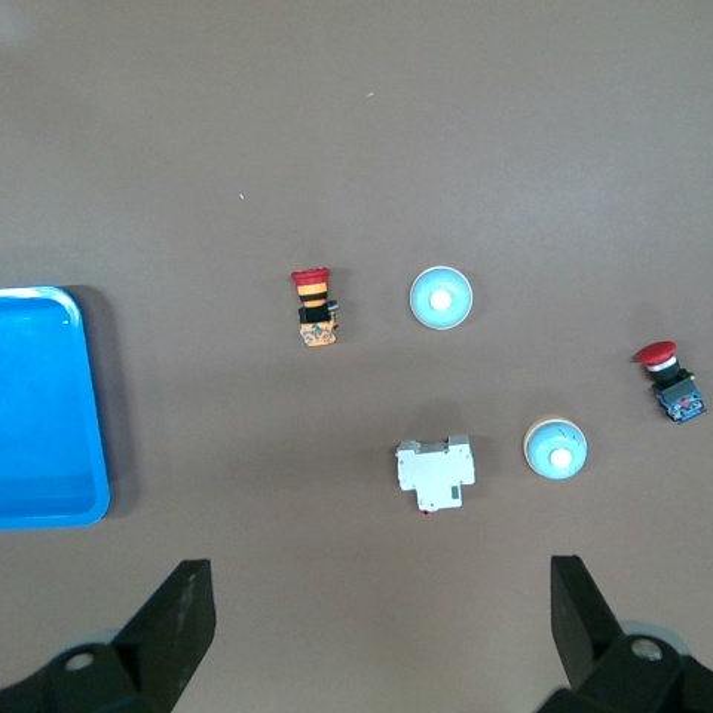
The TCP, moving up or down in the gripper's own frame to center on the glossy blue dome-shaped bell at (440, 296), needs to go 3 in up.
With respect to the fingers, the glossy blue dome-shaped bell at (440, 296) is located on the right.
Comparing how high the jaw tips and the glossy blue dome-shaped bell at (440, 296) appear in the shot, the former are lower.
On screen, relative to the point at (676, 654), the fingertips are higher.
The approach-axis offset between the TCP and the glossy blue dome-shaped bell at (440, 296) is 16 in.
